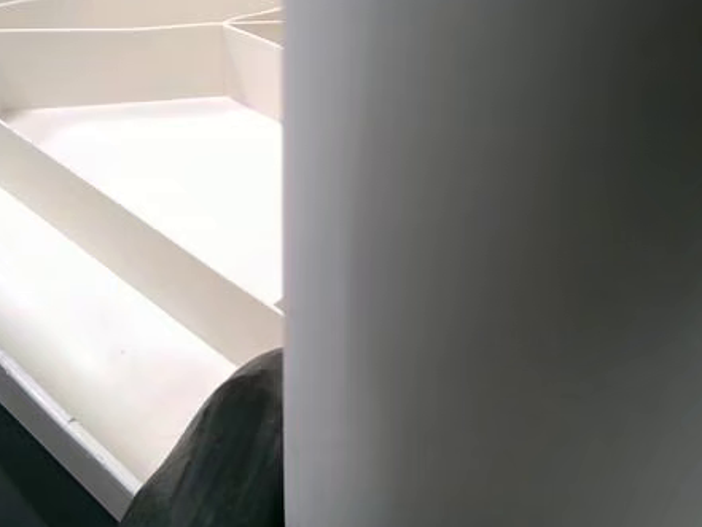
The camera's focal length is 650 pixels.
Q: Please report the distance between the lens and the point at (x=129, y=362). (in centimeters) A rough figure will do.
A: Roughly 15 cm from the viewpoint.
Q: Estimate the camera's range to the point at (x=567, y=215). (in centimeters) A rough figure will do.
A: 5 cm.
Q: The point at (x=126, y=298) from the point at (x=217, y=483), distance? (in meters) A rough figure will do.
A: Estimated: 0.12 m.
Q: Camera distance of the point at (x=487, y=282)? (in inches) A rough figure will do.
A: Looks like 2 in.
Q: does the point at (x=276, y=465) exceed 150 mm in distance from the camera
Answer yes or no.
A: No
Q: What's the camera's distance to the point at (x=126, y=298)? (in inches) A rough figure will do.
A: Somewhere near 7 in.
